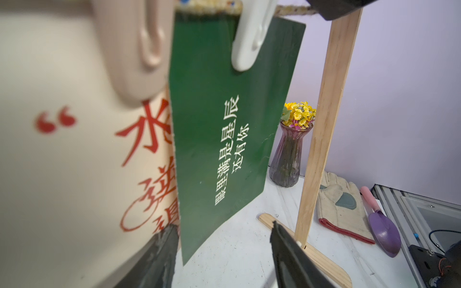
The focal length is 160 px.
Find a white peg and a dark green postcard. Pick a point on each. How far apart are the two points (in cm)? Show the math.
White peg: pixel (249, 42), depth ≈ 7.2 cm
Dark green postcard: pixel (224, 139), depth ≈ 11.9 cm
Gap across the image ≈ 4.1 cm
Depth gap = 11.9 − 7.2 = 4.7 cm
Distance = √(gap across the image² + depth gap²) = √(4.1² + 4.7²) = 6.2 cm
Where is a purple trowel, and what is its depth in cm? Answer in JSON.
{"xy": [384, 231], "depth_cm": 41.9}
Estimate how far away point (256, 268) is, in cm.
36.5
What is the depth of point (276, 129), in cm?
16.9
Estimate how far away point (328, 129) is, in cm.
23.4
